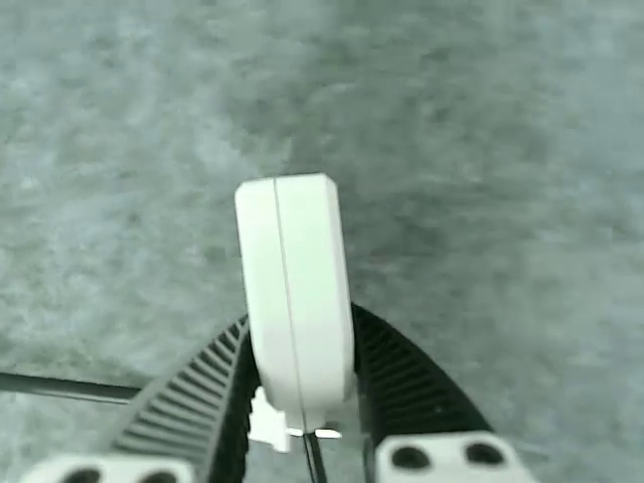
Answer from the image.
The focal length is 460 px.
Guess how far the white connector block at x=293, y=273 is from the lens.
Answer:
9.9 cm
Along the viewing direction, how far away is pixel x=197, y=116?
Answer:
14.8 cm
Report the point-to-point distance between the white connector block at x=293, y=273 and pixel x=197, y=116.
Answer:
7.6 cm
